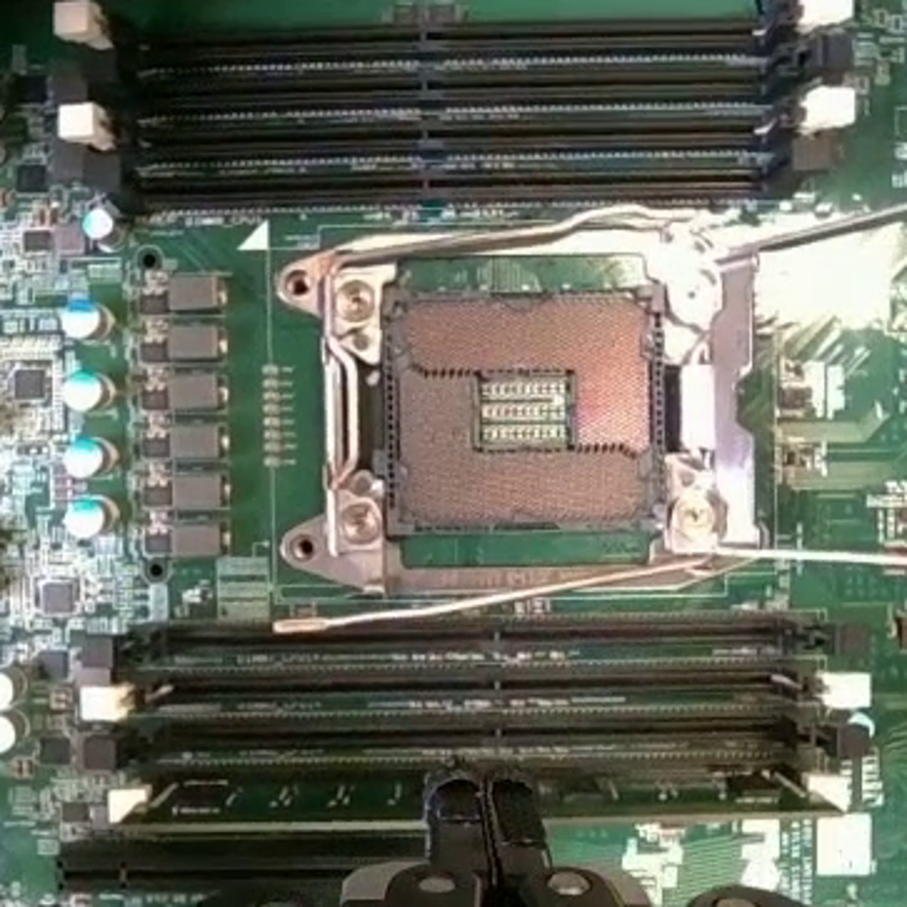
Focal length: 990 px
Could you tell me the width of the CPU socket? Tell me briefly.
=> 0.058 meters
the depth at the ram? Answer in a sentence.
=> I'd say 0.206 meters.
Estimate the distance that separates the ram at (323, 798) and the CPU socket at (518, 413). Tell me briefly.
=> Somewhere around 0.091 meters.
